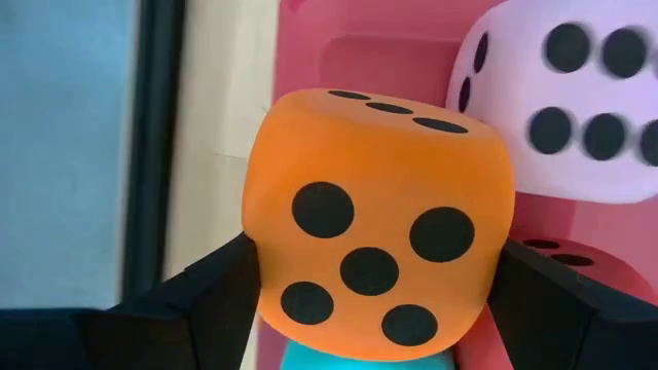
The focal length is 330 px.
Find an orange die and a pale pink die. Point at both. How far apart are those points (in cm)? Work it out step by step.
Orange die: at (377, 200), depth ≈ 8.4 cm
Pale pink die: at (556, 62), depth ≈ 10.0 cm
Difference in the image plane ≈ 7.0 cm
Depth difference = 10.0 − 8.4 = 1.6 cm
Distance = √(difference in the image plane² + depth difference²) = √(7.0² + 1.6²) = 7.2 cm
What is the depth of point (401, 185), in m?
0.08
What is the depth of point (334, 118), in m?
0.09
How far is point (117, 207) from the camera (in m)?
0.22
